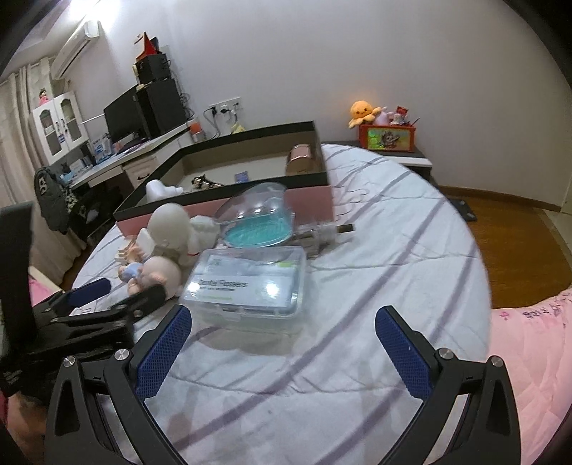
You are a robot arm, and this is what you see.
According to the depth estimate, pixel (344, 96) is 108 centimeters from the camera.
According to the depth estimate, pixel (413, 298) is 14 centimeters from the camera.
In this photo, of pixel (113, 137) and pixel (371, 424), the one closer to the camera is pixel (371, 424).
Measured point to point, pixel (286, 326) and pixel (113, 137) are 208 centimeters apart.
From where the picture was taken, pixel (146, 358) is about 6 centimeters away.
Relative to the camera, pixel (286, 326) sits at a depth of 14 centimeters.
